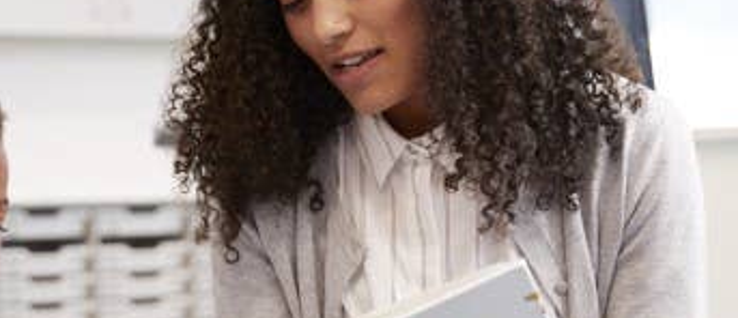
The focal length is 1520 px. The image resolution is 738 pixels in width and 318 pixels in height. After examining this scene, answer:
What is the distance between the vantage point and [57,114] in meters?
4.78

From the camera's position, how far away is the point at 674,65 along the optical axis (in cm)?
358

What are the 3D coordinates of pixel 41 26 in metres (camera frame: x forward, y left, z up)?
(4.46, 0.95, 0.38)

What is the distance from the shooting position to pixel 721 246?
128 inches

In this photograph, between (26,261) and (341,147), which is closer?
(341,147)

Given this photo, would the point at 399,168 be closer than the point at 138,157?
Yes

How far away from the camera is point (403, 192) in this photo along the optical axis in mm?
1481

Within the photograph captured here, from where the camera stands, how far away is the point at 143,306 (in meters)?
4.31

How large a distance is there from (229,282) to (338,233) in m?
0.13

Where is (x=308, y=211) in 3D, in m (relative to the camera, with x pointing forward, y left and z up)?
(1.49, 0.06, -0.05)

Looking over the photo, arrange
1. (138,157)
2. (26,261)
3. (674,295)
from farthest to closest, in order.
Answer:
(138,157)
(26,261)
(674,295)

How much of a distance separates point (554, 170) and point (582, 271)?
10 centimetres

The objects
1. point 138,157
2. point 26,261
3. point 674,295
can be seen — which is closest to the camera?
point 674,295

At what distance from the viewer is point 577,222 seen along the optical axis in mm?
1399

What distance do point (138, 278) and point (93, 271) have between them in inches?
5.1

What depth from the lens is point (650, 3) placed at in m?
3.73

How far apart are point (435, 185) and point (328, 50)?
0.63 feet

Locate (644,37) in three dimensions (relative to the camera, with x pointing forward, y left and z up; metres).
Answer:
(3.74, -0.68, 0.30)

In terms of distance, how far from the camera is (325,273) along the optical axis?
4.86ft

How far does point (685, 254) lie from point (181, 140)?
0.53 metres

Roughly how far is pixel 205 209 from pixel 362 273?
0.60ft

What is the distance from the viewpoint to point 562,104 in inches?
55.8
